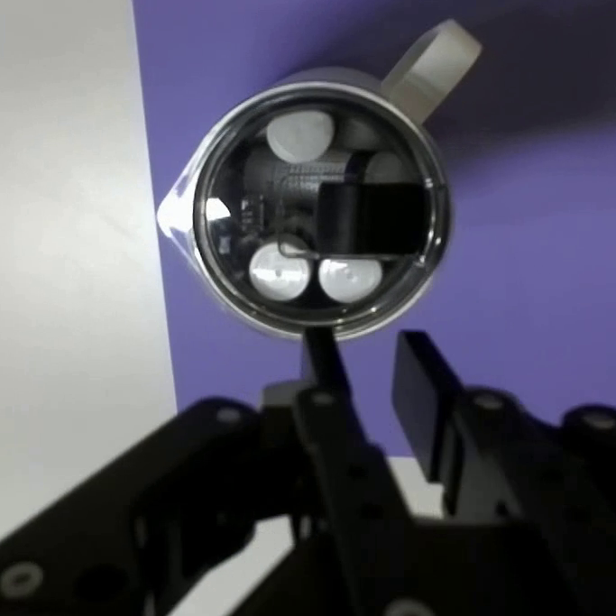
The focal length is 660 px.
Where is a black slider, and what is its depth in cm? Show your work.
Pixel: (372, 217)
Edge pixels: (315, 219), (428, 219)
Size in the image = 428 - 315 = 113 px
Actual size: about 3.6 cm
Distance from the camera = focal length * actual size / size in the image = 660 * 3.6 / 113 = 21.0 cm
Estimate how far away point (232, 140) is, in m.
0.208
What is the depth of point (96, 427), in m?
0.373
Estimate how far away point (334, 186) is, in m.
0.211
